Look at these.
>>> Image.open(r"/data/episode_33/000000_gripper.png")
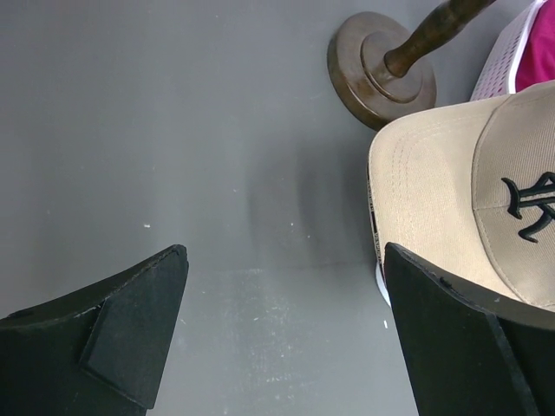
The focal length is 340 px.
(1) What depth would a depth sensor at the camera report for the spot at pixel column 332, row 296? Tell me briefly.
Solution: Estimated at 12.9 in.
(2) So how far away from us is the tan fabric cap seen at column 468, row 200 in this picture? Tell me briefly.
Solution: 9.1 in.
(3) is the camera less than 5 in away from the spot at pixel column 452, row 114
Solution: nope
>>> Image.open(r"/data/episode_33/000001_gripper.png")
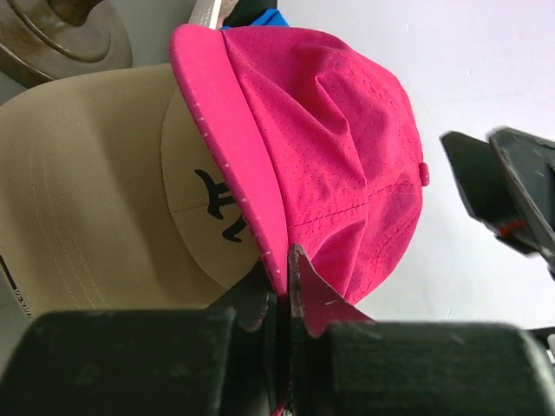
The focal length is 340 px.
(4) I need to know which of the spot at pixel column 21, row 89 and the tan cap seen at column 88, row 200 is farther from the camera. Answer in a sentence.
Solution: The spot at pixel column 21, row 89 is farther.
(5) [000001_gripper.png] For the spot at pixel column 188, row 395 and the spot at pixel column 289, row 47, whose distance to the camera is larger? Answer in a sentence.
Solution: The spot at pixel column 289, row 47 is more distant.
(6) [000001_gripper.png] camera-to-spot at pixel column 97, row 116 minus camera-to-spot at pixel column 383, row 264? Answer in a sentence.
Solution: I'd say -1.6 in.
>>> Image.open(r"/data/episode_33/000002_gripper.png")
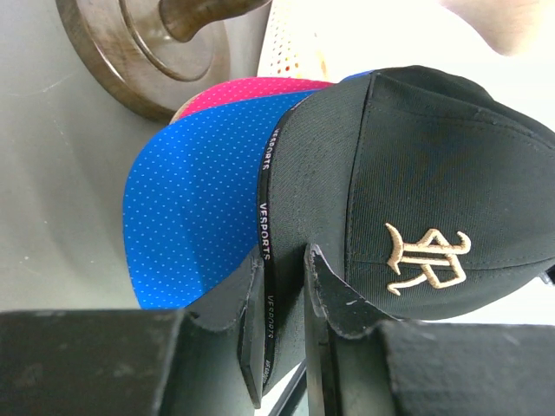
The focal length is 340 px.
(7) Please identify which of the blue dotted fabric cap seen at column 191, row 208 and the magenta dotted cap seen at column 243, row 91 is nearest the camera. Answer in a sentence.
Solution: The blue dotted fabric cap is nearer the lens.
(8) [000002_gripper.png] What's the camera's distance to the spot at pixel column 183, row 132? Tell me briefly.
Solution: About 6.6 in.
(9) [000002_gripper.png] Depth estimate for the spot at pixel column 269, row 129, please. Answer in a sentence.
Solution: I'd say 6.6 in.
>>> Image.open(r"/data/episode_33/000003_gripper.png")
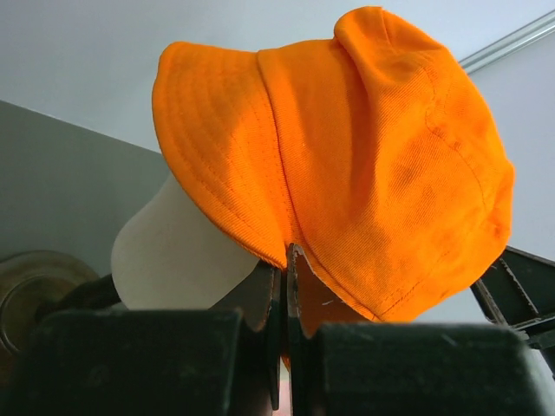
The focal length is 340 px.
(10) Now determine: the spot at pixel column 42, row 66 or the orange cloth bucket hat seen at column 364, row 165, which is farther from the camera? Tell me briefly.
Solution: Probably the spot at pixel column 42, row 66.
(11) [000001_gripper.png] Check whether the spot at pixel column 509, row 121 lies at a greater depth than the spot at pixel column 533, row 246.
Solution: yep
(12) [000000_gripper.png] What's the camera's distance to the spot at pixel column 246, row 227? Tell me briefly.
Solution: Somewhere near 12.1 in.
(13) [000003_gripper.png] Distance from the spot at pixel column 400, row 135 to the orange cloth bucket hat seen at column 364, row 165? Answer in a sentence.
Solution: I'd say 0.8 in.
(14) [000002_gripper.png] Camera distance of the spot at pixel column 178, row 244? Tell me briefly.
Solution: Roughly 6.4 in from the viewpoint.
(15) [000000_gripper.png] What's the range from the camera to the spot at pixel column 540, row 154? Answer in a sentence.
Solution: The depth is 8.2 in.
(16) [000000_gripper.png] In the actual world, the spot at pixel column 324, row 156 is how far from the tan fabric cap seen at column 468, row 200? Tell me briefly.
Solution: Close to 6.3 in.
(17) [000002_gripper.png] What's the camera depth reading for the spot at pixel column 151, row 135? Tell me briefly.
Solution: Maybe 10.5 in.
